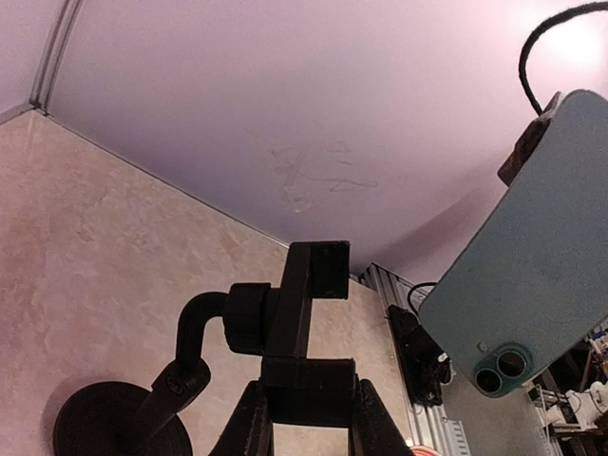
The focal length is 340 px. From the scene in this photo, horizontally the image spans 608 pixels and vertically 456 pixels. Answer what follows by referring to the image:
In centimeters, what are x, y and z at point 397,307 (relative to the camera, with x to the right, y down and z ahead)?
(17.0, 14.4, 58.9)

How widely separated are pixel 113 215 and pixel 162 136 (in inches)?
8.04

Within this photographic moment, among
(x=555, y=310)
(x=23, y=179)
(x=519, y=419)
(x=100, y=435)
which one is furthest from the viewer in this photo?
(x=519, y=419)

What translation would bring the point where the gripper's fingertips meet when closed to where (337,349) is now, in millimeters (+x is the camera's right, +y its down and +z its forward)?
(44, 112, 340)

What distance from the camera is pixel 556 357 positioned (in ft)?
0.381

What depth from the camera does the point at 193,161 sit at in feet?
1.803

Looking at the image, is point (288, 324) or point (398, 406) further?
point (398, 406)

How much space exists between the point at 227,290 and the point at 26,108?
1.571 feet

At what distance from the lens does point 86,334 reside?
24.9 centimetres

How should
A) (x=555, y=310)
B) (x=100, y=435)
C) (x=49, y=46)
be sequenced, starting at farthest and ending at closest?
1. (x=49, y=46)
2. (x=100, y=435)
3. (x=555, y=310)

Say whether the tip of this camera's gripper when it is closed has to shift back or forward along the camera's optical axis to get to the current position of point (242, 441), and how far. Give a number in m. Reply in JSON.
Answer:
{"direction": "back", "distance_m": 0.032}

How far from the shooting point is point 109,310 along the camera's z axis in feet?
0.928

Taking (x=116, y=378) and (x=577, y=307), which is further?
(x=116, y=378)

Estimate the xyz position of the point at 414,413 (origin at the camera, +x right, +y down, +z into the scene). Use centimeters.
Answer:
(15.6, 26.3, 41.0)

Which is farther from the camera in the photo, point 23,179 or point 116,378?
point 23,179

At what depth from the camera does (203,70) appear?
0.466 metres

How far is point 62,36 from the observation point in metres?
0.393

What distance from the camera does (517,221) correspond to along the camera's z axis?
0.409ft

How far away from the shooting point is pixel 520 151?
0.379ft

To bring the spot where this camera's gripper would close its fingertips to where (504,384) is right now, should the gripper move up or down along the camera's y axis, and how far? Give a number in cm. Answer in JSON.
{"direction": "down", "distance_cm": 2.8}

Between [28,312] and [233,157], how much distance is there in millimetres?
402

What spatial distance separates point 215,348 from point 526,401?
2.503 ft

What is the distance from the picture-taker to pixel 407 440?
14.30 inches

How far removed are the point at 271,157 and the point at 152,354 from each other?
0.373 meters

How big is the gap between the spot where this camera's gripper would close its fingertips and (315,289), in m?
0.049

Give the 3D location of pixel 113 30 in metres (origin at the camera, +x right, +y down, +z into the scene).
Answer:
(-0.308, -0.319, 0.415)

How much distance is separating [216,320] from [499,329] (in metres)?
0.296
